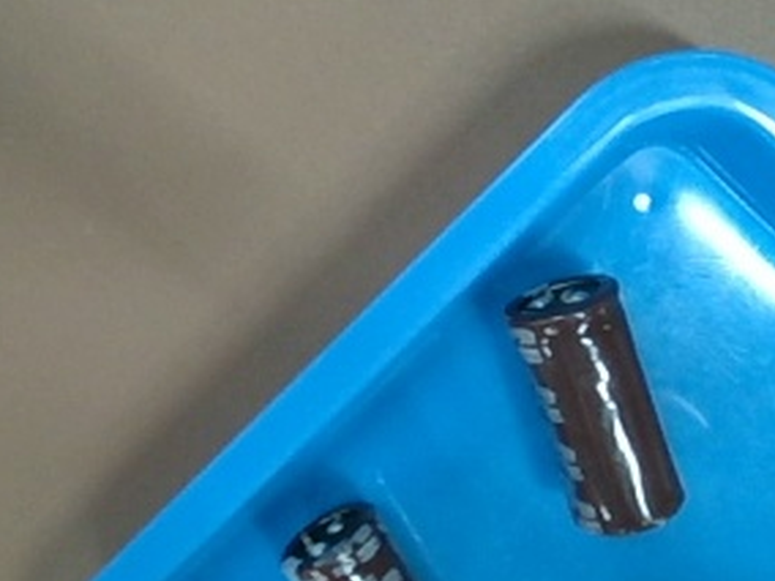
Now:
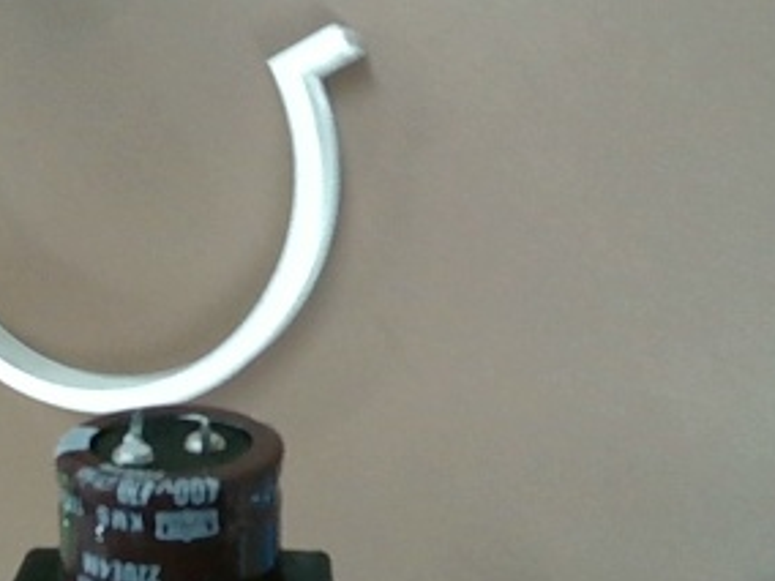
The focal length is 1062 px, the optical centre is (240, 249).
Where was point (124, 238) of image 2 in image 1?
out of view
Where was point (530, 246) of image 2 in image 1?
out of view
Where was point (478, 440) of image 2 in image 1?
[45, 61]
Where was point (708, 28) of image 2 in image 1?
out of view
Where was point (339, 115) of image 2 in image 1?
out of view
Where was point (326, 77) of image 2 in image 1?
out of view
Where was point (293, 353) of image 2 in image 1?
out of view
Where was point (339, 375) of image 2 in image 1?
out of view
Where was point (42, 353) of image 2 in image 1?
out of view
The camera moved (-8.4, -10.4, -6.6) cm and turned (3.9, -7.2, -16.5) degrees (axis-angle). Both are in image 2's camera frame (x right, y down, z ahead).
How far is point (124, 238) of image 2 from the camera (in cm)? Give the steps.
In image 1: out of view, so can't triangulate
Estimated depth ≈ 39.0 cm
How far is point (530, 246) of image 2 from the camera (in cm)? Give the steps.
In image 1: out of view, so can't triangulate
Estimated depth ≈ 34.9 cm
